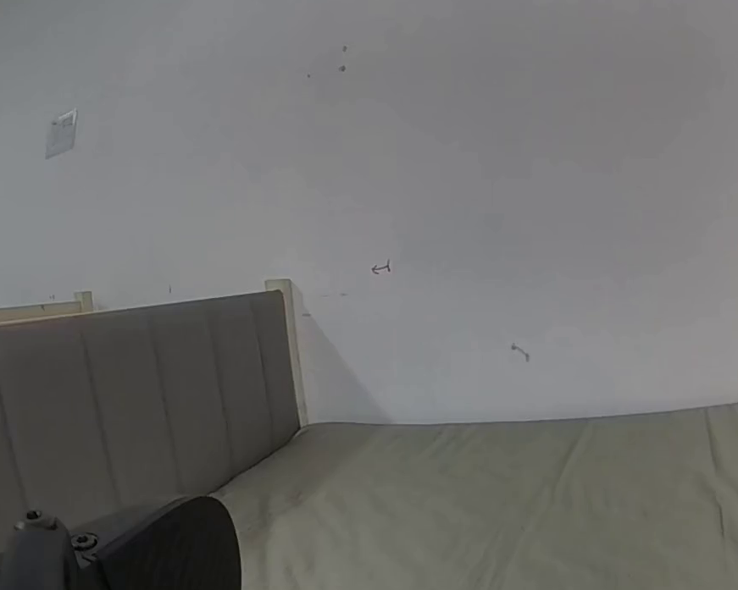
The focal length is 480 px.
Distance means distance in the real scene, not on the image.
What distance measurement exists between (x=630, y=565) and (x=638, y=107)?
3.217 ft

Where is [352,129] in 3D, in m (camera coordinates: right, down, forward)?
(-0.055, -0.427, 1.219)

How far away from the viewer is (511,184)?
1.077 m

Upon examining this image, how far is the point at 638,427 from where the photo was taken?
88.8 centimetres

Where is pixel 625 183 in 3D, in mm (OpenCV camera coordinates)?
(585, -261, 975)

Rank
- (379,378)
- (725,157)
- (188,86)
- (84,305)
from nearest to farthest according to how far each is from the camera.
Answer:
(725,157), (379,378), (188,86), (84,305)

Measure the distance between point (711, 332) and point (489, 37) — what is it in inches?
36.39

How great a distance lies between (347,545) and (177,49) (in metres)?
1.548

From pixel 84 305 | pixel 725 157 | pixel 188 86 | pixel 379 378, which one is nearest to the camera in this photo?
pixel 725 157

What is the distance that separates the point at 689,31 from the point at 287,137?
3.622ft

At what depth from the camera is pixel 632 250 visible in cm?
98.2

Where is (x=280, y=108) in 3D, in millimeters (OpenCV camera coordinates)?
(-269, -513, 1297)

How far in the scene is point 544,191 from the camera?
104.9 cm

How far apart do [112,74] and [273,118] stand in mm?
839

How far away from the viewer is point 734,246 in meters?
0.887

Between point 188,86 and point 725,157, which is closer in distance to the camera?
point 725,157

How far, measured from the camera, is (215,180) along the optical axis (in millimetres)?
1393

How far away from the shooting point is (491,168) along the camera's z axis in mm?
1092

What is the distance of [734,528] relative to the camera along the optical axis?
0.455 meters

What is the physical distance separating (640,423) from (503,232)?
54.6 cm

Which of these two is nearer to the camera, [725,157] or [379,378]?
[725,157]

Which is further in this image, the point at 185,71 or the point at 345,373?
the point at 185,71

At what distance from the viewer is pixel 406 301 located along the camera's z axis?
119.6 centimetres
